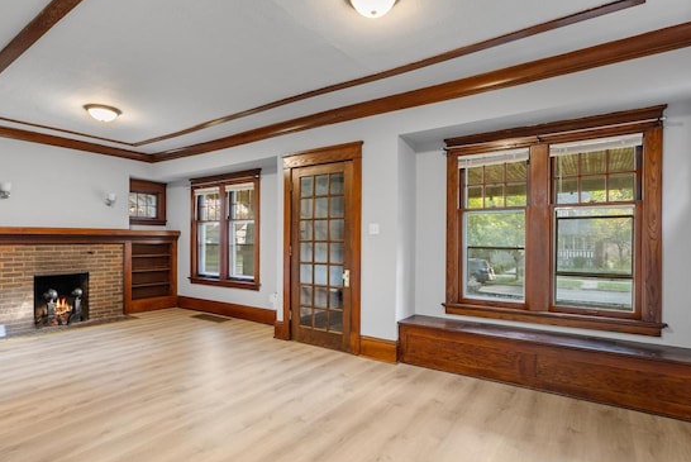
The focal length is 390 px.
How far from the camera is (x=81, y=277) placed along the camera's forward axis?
613cm

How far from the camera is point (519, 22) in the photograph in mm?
2617

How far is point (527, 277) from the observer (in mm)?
3723

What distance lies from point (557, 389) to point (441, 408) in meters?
1.05

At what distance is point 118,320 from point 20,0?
464 cm

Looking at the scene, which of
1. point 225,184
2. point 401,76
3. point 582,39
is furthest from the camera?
point 225,184

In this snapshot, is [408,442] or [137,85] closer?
[408,442]

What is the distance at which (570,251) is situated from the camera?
362 cm

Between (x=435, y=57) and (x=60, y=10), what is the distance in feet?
8.51

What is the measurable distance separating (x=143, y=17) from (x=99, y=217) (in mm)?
4561

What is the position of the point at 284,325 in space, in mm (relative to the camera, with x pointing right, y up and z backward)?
(-765, -1190, -4912)

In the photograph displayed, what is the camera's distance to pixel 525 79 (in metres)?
3.26

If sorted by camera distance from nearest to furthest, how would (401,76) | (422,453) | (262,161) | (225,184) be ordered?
(422,453)
(401,76)
(262,161)
(225,184)

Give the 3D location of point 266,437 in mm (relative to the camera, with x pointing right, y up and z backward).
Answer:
(-510, -1335, -2529)

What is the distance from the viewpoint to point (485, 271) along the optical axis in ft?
13.4

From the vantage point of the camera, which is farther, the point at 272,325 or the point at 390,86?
the point at 272,325

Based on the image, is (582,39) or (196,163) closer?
(582,39)

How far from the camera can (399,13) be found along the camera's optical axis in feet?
8.28

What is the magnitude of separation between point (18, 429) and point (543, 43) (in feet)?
14.9

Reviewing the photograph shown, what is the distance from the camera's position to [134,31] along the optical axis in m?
2.80

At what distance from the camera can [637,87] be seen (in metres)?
2.86

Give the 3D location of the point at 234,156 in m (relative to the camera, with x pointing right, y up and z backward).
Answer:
(-1.56, 1.05, -5.60)

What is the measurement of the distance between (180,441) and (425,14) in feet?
10.3
